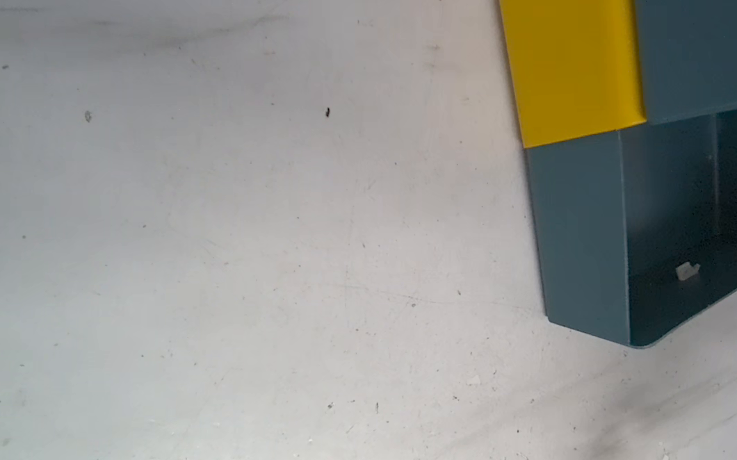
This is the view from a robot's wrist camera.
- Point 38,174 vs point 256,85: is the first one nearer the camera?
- yes
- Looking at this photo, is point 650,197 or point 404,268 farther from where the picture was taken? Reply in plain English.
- Probably point 650,197.
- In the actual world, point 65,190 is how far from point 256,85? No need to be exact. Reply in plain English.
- 77 millimetres
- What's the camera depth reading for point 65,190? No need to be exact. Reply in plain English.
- It's 176 millimetres away.
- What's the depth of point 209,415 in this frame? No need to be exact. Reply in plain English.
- 193 millimetres or so.
